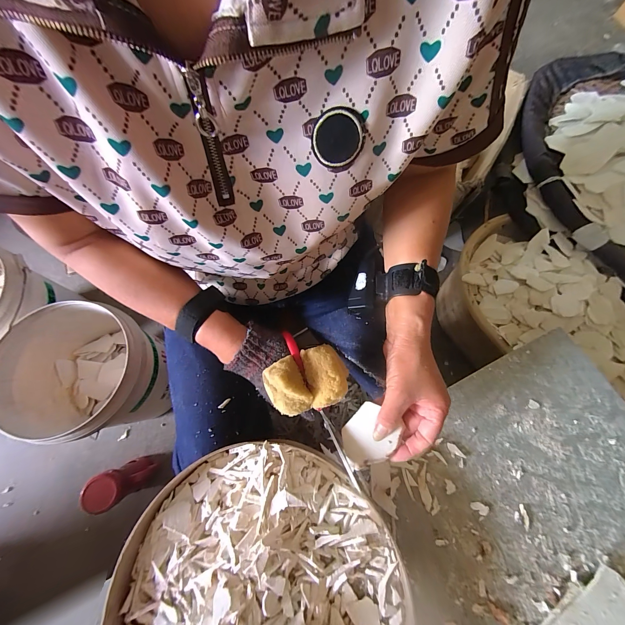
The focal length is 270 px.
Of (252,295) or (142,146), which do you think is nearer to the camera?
(142,146)

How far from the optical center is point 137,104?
15.3 centimetres

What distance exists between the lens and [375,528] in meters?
0.306

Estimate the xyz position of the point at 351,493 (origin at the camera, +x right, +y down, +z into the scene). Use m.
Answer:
(0.045, 0.206, 0.309)

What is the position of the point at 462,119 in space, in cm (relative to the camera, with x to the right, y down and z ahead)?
(12.4, -16.0, 22.5)

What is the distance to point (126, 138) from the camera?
15.2 cm

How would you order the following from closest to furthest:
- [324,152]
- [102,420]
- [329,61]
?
1. [329,61]
2. [324,152]
3. [102,420]

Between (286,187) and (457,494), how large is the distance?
398 mm

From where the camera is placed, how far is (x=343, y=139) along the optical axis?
18.4cm

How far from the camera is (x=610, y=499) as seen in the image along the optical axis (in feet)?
1.092

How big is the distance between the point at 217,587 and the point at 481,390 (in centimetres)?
38.9

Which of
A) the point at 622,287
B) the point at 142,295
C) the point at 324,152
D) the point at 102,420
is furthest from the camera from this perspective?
the point at 622,287

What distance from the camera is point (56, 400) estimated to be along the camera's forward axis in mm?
645

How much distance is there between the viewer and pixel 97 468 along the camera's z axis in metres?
0.759

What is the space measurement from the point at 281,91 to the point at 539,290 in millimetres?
770

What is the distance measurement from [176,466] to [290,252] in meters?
0.403

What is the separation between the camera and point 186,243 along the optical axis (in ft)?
0.731

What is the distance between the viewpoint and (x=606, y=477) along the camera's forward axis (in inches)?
13.44

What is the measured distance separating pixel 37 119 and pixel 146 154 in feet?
0.170

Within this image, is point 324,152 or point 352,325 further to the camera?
point 352,325

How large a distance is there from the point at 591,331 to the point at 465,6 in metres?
0.816

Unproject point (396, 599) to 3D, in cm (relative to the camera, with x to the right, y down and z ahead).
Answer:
(8.9, 30.5, 28.9)

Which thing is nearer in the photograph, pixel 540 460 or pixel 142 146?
pixel 142 146
